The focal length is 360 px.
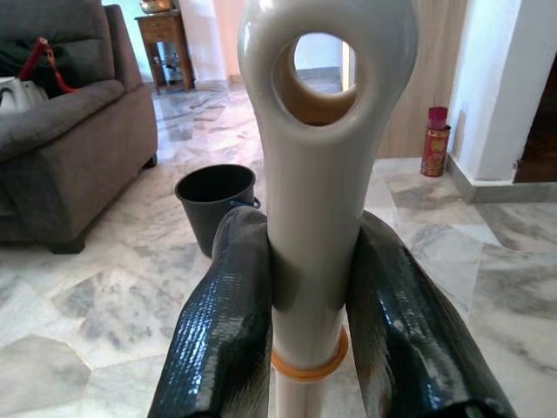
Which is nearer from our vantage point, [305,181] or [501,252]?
[305,181]

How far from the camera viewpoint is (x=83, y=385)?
0.933 metres

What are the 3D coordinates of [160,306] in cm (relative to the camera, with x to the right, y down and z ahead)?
(-38.2, 31.5, 112.8)

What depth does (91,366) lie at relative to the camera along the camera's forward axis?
976mm

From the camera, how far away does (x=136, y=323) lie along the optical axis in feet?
3.547

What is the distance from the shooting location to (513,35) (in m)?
1.121

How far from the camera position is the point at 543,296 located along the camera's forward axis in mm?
1032

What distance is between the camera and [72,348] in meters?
1.029

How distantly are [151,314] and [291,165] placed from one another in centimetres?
116.6

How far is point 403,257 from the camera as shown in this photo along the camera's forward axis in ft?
0.241

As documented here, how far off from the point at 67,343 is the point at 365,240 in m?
1.228

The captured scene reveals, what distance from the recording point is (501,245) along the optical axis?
1230 mm

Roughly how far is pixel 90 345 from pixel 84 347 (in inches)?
0.59

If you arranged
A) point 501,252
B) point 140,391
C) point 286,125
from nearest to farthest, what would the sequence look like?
point 286,125 → point 140,391 → point 501,252

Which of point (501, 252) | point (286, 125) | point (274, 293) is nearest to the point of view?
point (286, 125)

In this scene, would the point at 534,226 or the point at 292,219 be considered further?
the point at 534,226

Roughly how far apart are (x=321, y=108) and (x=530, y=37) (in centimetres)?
139.5

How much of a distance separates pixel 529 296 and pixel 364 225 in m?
1.214

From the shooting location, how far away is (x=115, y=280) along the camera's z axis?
4.107 feet

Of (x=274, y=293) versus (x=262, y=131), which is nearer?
(x=262, y=131)

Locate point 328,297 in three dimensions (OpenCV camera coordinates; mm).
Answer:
(11, 21, 85)

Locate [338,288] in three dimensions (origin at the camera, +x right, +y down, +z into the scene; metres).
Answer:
(0.014, 0.019, 0.084)

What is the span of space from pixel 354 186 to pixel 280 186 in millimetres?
14
